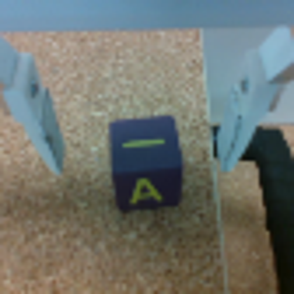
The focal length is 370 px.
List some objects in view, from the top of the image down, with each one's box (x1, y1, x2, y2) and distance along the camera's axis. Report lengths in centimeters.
1. dark blue cube: [108, 116, 182, 210]; 17.8 cm
2. black plastic part: [242, 130, 294, 294]; 30.4 cm

